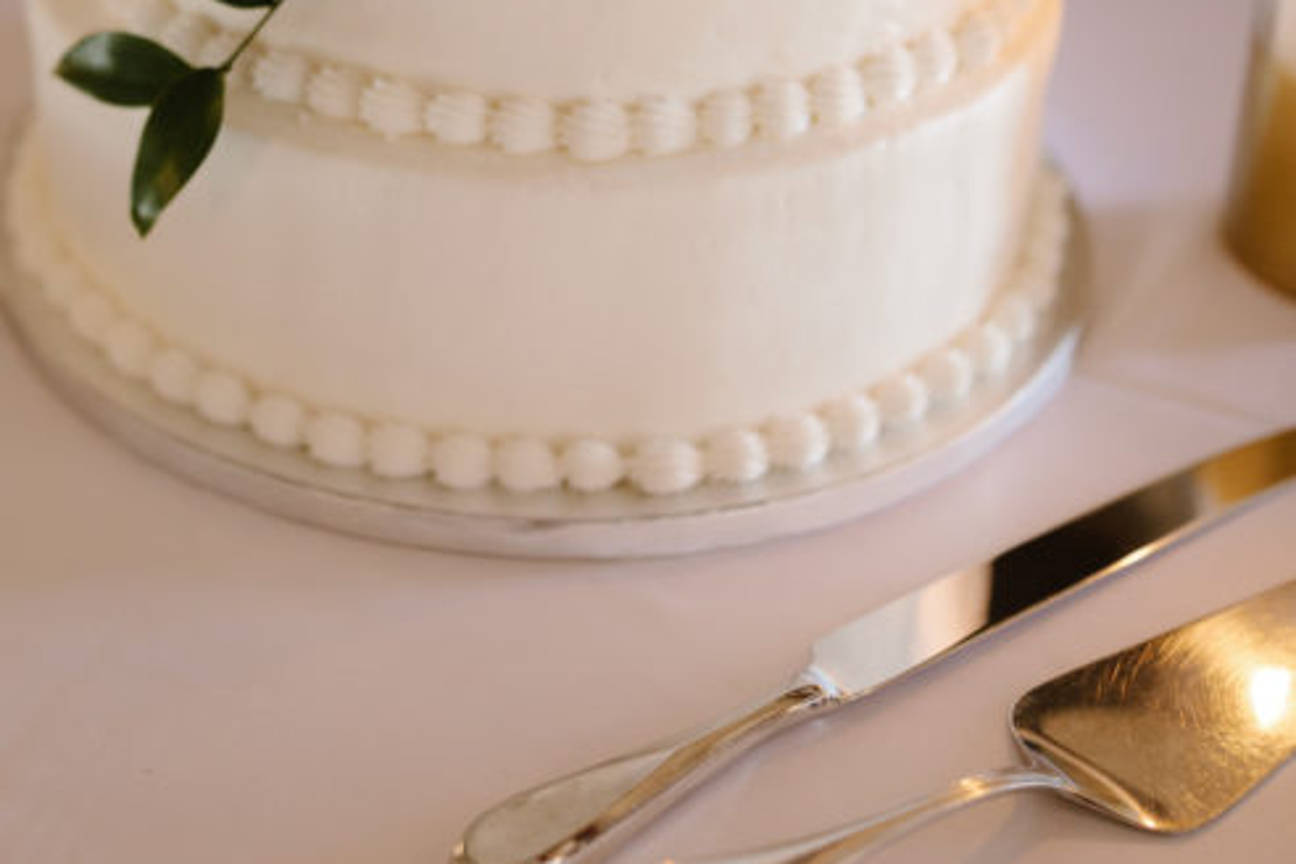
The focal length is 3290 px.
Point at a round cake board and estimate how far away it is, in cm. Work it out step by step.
Pixel: (493, 504)
Endpoints: (59, 393), (999, 441)
Size in pixels = sqrt((999 - 59)**2 + (441 - 393)**2) = 941 px
Actual size ~ 23.8 cm
Distance from the camera = focal length * actual size / size in pixels = 3290 * 23.8 / 941 = 83.2 cm
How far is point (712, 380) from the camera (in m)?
0.829
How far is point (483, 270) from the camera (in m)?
0.812
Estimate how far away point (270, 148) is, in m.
0.820
